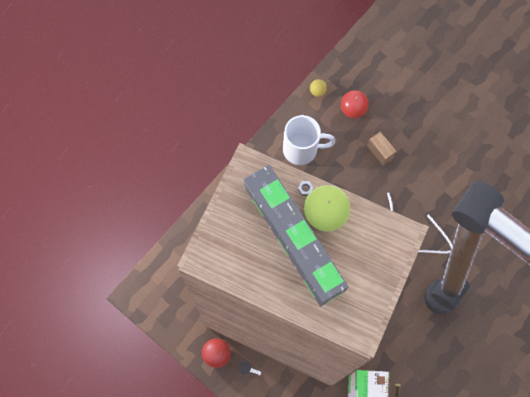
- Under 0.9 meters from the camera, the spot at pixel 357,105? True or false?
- false
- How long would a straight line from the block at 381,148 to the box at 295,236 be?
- 0.75 meters
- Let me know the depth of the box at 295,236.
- 1.09 meters
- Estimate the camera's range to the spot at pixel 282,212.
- 1.10 meters
